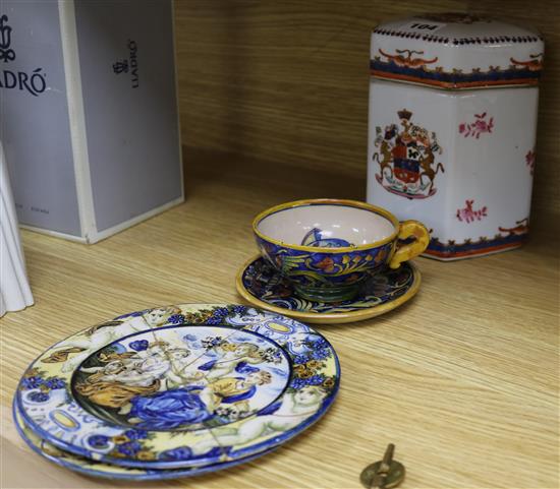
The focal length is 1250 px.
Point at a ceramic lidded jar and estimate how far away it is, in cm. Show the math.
Position in the image: (455, 128)
Edge pixels: (445, 14), (465, 256)
Apparent size = √((465 - 445)² + (256 - 14)²) = 243 px
Real size ≈ 20.5 cm
Distance = focal length × real size / apparent size = 1250 × 20.5 / 243 = 105.5 cm
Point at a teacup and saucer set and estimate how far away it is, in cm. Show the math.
Position in the image: (332, 260)
Edge pixels: (240, 268), (422, 252)
Apparent size = √((422 - 240)² + (268 - 252)²) = 183 px
Real size ≈ 14.5 cm
Distance = focal length × real size / apparent size = 1250 × 14.5 / 183 = 99.0 cm
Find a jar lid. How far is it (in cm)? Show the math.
Position in the image: (456, 52)
Edge pixels: (373, 48), (542, 56)
Apparent size = √((542 - 373)² + (56 - 48)²) = 169 px
Real size ≈ 13.9 cm
Distance = focal length × real size / apparent size = 1250 × 13.9 / 169 = 102.8 cm
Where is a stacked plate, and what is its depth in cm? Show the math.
Position in the image: (175, 392)
Edge pixels: (16, 414), (337, 368)
Apparent size = √((337 - 16)² + (414 - 368)²) = 324 px
Real size ≈ 22.0 cm
Distance = focal length × real size / apparent size = 1250 × 22.0 / 324 = 84.9 cm
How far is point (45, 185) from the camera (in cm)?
112.2
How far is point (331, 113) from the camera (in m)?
1.332
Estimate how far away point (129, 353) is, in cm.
89.9
